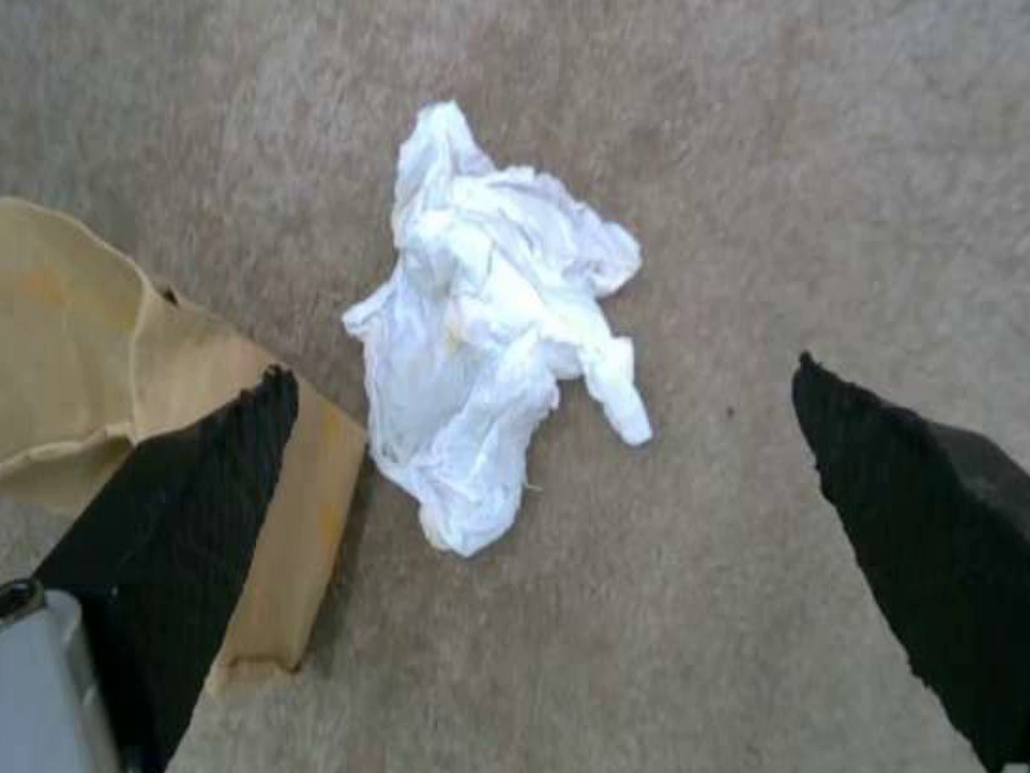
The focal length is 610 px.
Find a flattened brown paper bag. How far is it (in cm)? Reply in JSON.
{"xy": [30, 328], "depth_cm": 20.7}
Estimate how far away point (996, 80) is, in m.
0.172
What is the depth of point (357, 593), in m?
0.230
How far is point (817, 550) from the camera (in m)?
0.178
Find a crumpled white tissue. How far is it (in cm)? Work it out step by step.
Position in the image: (499, 324)
Edges: (365, 386), (615, 222)
Apparent span = √((615 − 365)² + (386 − 222)²) = 299 px
True span ≈ 10.0 cm
Distance = focal length × true span ÷ apparent span = 610 × 10.0 ÷ 299 = 20.4 cm
